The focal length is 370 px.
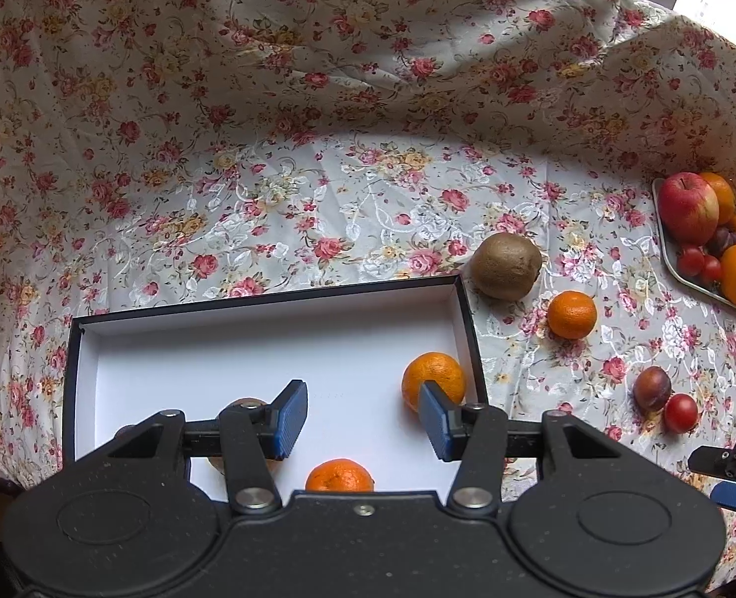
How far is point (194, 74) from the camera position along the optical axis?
30.5 centimetres

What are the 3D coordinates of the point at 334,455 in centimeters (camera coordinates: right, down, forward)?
(-2.3, 10.6, 23.6)

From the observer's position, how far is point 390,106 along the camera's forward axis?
34.8cm

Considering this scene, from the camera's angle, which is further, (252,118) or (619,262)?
(252,118)

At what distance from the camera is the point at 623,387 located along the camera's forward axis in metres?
0.244

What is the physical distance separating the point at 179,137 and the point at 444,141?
0.935ft

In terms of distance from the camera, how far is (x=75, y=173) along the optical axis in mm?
294

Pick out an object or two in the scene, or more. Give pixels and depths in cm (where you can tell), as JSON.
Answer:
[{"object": "kiwi", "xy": [233, 410]}, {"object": "black-rimmed white box", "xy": [268, 309], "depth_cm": 25.6}]

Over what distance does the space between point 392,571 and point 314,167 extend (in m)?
0.345

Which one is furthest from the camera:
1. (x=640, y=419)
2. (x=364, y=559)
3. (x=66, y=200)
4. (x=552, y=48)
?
(x=66, y=200)

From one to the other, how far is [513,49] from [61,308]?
1.683 feet

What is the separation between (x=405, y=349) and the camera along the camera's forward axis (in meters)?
0.263

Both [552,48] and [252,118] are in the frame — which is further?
[252,118]

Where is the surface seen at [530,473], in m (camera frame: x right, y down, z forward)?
(0.115, 0.123, 0.223)

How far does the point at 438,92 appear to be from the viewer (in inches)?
12.92

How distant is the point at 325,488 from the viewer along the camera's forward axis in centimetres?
20.2

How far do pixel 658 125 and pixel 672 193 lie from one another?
7.9 centimetres

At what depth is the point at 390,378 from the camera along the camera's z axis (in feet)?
0.839
